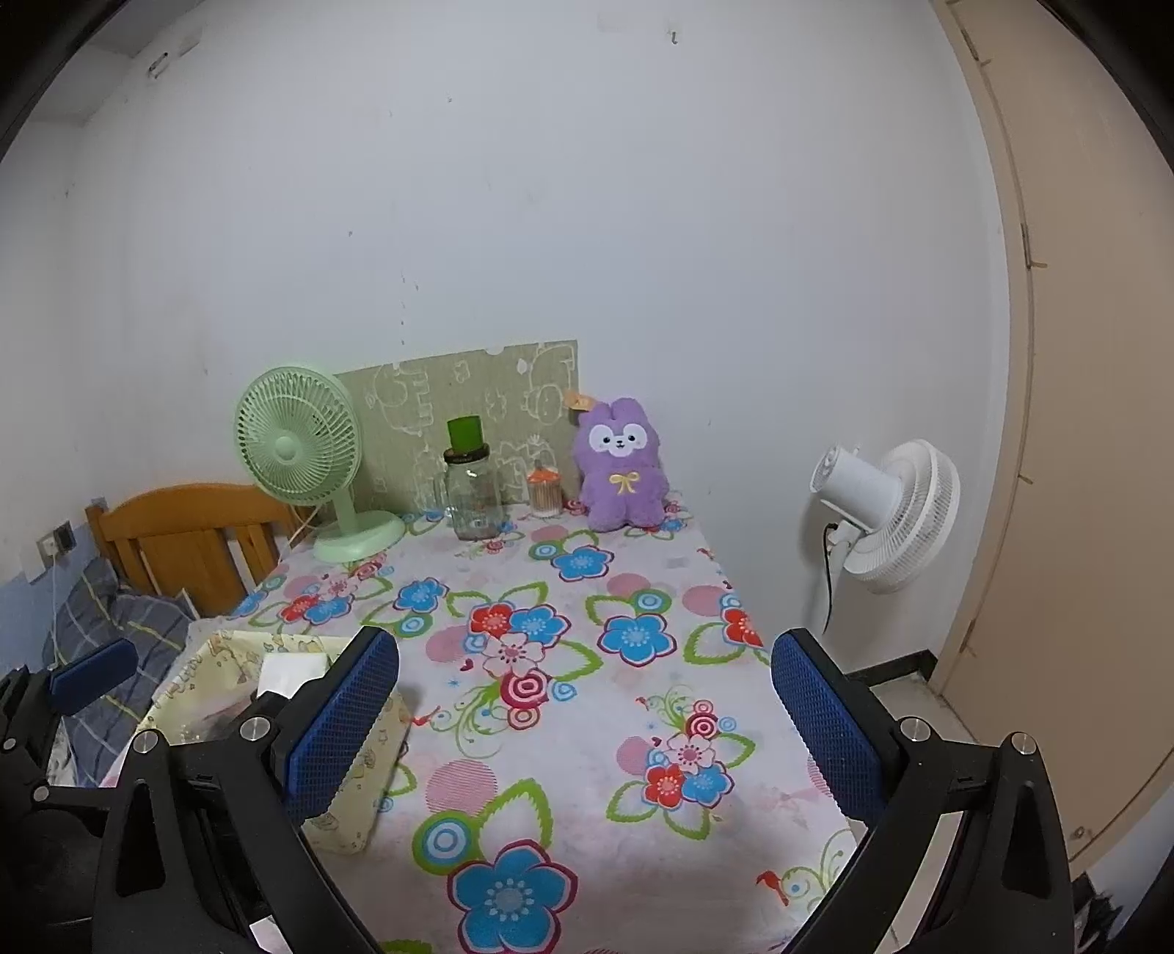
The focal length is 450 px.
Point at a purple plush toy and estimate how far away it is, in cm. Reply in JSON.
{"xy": [625, 485], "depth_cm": 67.5}
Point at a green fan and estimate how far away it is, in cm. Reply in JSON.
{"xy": [299, 445], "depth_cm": 53.8}
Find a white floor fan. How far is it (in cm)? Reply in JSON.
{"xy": [899, 508], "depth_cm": 62.7}
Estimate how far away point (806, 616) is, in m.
0.965
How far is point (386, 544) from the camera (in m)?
0.702
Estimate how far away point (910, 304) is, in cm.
69.7
